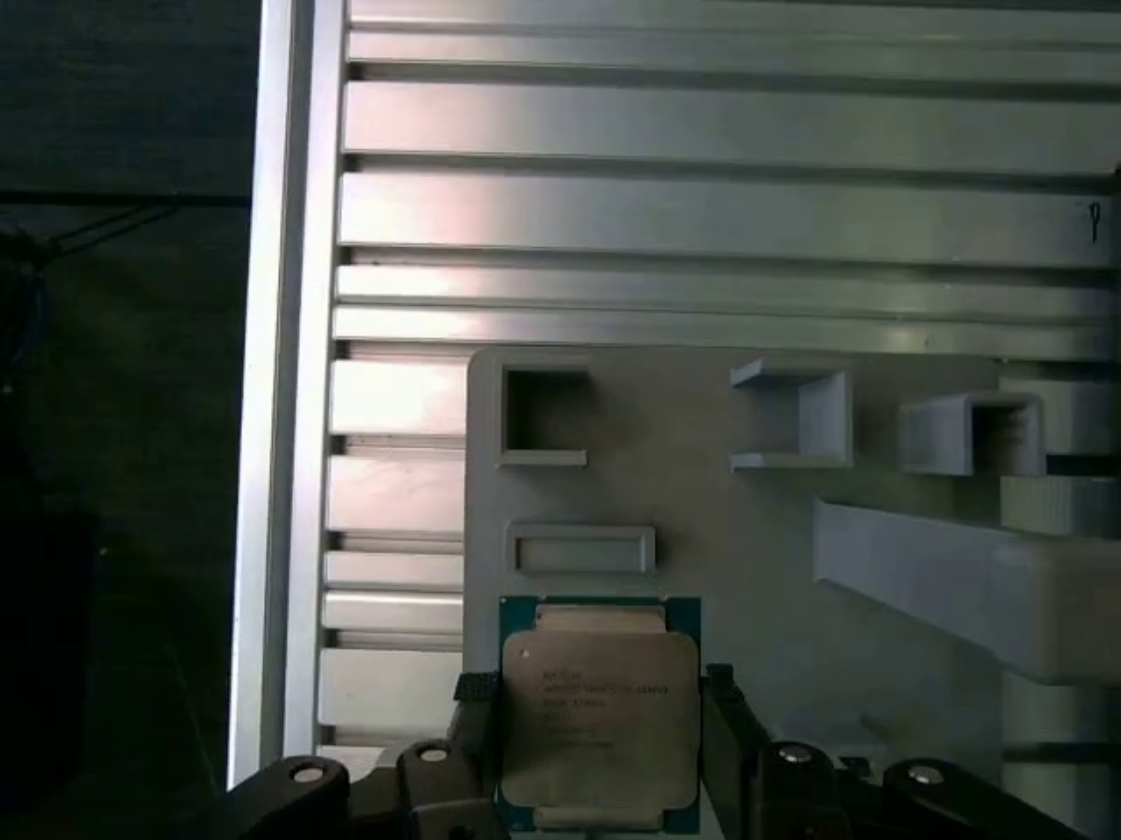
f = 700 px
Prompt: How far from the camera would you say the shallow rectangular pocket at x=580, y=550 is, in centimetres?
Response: 27.0 centimetres

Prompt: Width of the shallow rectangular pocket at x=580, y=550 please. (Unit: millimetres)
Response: 18 millimetres

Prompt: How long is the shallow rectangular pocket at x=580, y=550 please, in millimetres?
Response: 58 millimetres

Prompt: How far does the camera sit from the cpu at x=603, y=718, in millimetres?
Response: 149 millimetres

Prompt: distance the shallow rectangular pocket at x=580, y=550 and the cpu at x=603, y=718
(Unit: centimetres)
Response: 12.1 centimetres

